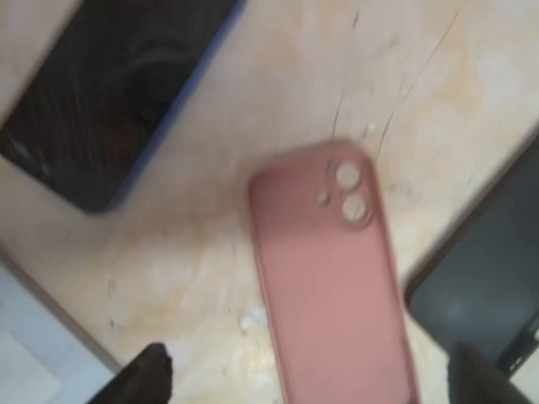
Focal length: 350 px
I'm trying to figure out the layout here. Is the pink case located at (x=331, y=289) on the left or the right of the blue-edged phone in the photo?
right

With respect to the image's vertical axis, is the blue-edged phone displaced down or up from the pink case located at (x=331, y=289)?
up

